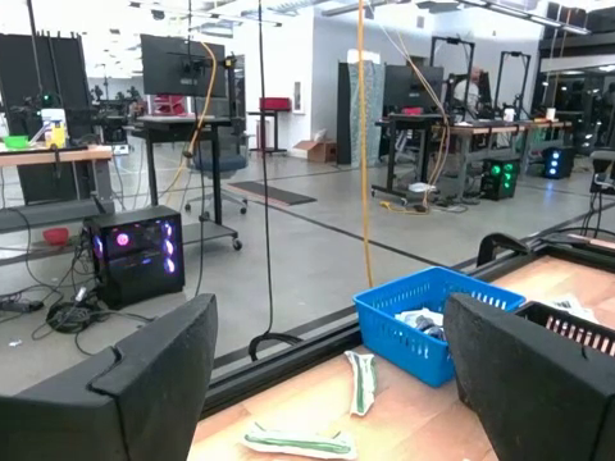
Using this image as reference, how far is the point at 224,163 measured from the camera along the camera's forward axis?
8.495ft

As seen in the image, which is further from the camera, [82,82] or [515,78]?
[515,78]

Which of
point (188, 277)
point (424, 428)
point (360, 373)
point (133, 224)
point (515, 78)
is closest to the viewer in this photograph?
point (424, 428)

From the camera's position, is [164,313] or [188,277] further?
[188,277]

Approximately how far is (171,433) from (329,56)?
5286mm

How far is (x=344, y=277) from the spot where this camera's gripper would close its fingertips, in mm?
2065

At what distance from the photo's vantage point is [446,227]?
9.289 feet

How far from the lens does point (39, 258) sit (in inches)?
85.71

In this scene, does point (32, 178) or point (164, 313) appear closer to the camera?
point (164, 313)

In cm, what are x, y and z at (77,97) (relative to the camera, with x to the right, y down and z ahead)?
(-137.1, -78.9, 240.2)

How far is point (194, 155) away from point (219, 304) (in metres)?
1.121

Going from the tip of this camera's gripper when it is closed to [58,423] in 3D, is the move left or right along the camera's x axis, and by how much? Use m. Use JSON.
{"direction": "left", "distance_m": 0.034}

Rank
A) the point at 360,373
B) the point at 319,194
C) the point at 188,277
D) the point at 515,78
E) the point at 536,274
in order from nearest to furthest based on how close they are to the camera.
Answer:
1. the point at 360,373
2. the point at 536,274
3. the point at 188,277
4. the point at 319,194
5. the point at 515,78

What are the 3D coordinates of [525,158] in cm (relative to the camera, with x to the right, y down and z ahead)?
(203.3, -67.6, 394.7)

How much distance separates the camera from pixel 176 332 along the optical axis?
0.262 feet

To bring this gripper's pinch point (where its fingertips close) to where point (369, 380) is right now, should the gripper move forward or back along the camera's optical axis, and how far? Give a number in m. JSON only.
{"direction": "forward", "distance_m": 0.264}

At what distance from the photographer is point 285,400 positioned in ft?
1.165

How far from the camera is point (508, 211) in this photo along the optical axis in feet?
10.492

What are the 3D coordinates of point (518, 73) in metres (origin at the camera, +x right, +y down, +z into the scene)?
(2.173, -1.624, 4.369)

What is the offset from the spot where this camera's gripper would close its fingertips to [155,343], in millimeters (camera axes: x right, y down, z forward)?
(-33, 1, -35)

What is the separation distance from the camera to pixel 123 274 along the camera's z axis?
1.826 meters

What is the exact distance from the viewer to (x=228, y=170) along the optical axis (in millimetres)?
2661

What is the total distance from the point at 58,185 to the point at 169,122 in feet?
2.531

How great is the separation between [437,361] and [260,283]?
1.771 meters

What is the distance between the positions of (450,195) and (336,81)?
238.3cm

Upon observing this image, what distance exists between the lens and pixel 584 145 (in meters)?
4.240

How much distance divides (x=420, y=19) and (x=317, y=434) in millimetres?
5031
